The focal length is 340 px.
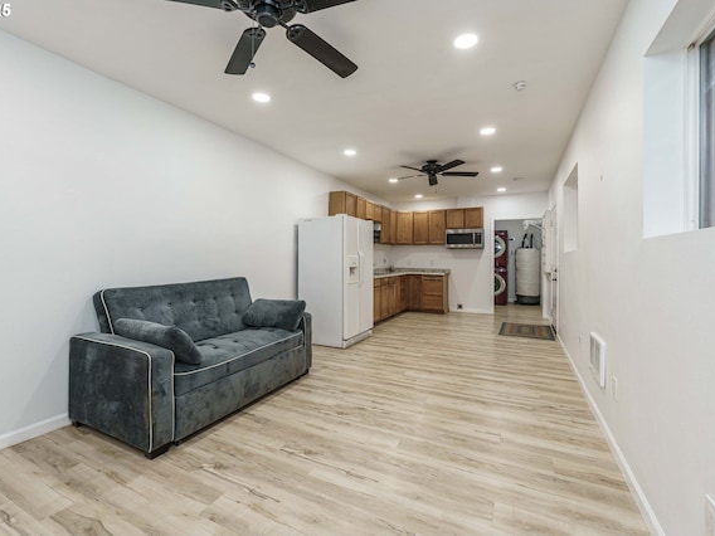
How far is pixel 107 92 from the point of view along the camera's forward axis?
8.93ft

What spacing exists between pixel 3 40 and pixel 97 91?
1.77 ft

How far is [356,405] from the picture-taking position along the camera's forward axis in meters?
2.84

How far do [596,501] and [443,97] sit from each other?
304cm

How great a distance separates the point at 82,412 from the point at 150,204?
1.71 m

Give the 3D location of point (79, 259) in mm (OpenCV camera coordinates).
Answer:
(-2083, -61, 2549)

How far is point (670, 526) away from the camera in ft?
4.45

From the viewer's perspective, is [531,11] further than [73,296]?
No

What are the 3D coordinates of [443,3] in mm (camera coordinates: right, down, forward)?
(489, -1503, 1934)

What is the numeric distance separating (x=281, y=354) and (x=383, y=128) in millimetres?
2627

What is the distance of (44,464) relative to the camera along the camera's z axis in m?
2.01

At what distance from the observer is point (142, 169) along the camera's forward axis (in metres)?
2.96

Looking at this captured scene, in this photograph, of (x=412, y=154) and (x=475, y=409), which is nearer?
(x=475, y=409)

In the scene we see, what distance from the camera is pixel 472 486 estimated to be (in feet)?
6.04

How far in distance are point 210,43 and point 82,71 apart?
112cm

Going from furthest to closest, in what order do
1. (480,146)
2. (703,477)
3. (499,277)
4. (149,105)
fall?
1. (499,277)
2. (480,146)
3. (149,105)
4. (703,477)

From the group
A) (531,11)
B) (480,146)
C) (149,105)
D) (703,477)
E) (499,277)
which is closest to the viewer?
(703,477)

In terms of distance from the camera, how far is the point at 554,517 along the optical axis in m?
1.60

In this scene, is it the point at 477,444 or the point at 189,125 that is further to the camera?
the point at 189,125

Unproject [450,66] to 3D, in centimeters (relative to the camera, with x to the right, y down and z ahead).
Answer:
(69, -152, 256)

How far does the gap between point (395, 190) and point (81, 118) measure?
5.45 meters

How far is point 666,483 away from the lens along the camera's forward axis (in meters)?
1.40

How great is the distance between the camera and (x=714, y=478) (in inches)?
42.3
